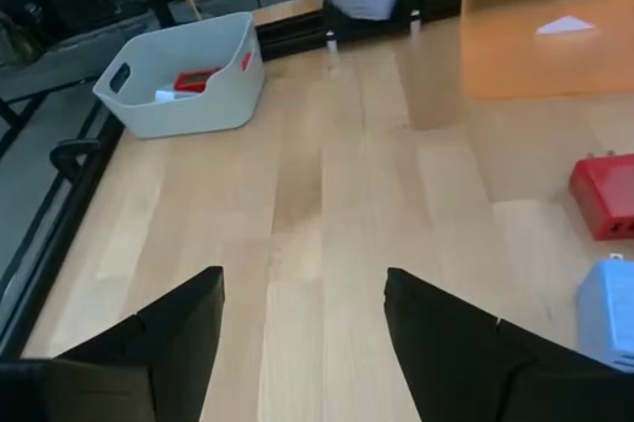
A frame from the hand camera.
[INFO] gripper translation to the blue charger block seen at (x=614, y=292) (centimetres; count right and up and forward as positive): (18.1, -5.7, 9.0)
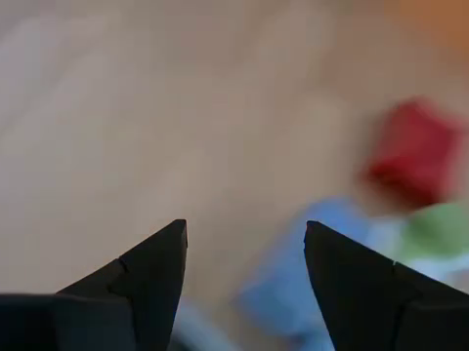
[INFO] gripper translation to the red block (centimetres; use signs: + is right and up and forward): (11.3, 1.1, 8.8)
